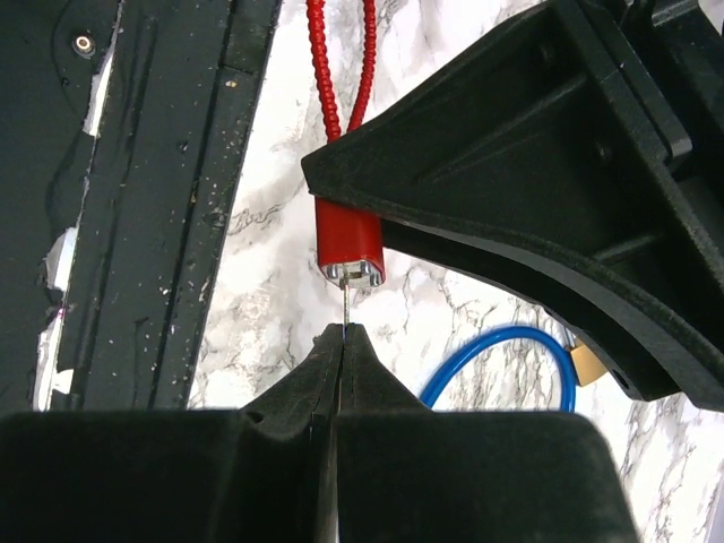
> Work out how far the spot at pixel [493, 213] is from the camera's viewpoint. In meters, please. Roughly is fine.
0.11m.
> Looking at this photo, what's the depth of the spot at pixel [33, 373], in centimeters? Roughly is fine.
27cm.
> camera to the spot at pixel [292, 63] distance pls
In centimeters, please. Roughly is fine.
31cm.
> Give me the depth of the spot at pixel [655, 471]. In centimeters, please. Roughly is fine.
54cm.
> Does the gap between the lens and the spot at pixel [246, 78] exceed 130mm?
Yep.
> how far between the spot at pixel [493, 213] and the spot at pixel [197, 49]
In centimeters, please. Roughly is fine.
26cm.
